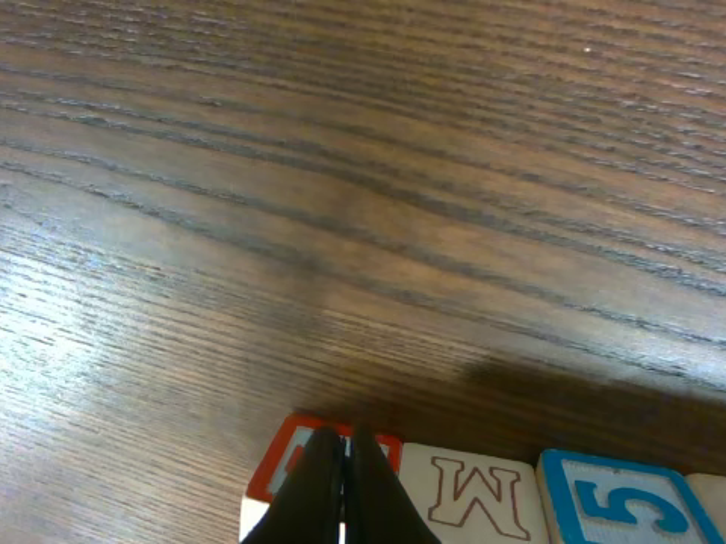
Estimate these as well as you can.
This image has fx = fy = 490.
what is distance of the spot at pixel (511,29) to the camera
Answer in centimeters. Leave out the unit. 9.0
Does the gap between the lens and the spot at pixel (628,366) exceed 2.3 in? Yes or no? yes
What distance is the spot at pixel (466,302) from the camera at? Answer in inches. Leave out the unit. 4.2
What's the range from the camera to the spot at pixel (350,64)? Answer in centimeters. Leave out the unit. 9.7
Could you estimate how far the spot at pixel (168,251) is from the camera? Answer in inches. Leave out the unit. 4.6
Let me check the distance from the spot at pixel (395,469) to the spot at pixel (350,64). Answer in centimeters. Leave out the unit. 8.7
